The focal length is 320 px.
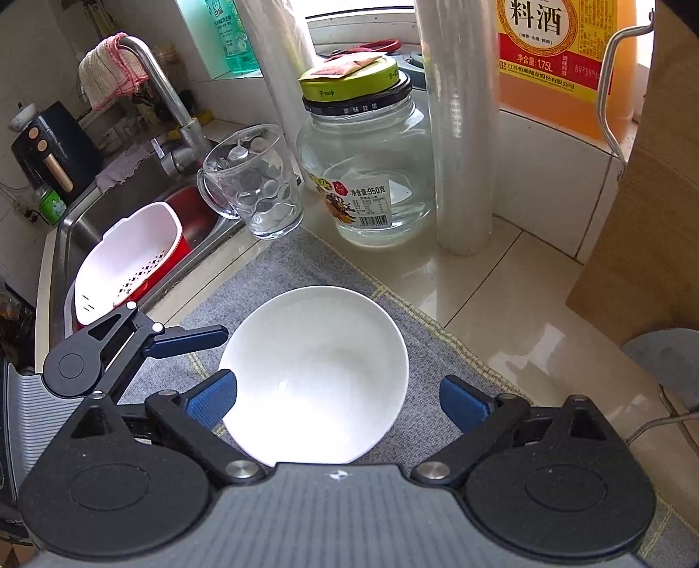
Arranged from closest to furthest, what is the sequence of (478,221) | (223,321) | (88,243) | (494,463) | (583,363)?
(494,463)
(583,363)
(478,221)
(223,321)
(88,243)

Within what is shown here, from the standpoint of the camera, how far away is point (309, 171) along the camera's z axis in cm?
24.1

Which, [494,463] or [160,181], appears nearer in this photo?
[494,463]

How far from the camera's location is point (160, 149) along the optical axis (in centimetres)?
44.2

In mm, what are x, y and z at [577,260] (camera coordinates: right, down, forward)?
(207, -33, 225)

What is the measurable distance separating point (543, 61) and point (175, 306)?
0.383 m

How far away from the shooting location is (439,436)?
18.0 centimetres

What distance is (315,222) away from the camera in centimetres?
32.2

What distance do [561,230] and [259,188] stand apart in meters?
0.266

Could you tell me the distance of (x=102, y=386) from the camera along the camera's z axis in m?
0.141

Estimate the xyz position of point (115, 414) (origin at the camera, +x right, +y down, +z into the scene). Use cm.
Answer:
(-5.9, 3.1, 6.8)

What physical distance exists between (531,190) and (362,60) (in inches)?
6.55

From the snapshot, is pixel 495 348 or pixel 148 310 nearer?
pixel 495 348

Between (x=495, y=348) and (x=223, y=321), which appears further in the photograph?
(x=223, y=321)

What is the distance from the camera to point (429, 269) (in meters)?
0.257

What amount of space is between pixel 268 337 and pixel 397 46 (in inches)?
13.59

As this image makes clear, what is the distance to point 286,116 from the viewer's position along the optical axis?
0.880 feet

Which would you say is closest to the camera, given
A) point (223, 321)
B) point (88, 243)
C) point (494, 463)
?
point (494, 463)

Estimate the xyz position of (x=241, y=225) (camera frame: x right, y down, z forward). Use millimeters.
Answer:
(-109, -82, 352)

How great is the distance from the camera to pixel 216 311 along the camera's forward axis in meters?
0.283

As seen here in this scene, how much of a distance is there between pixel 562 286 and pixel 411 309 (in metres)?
0.129

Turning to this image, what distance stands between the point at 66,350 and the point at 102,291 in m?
0.336

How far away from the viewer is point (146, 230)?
1.474 ft
